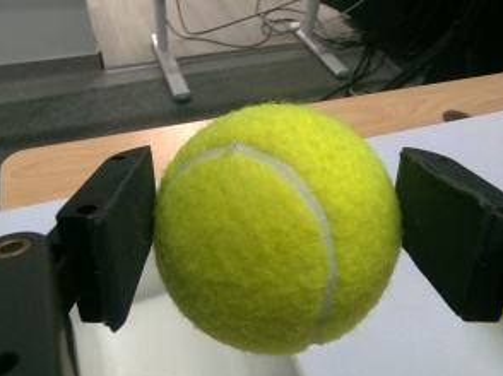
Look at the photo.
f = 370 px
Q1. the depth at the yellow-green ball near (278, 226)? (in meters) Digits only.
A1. 0.083

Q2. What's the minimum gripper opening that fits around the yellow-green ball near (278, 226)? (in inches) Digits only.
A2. 2.6

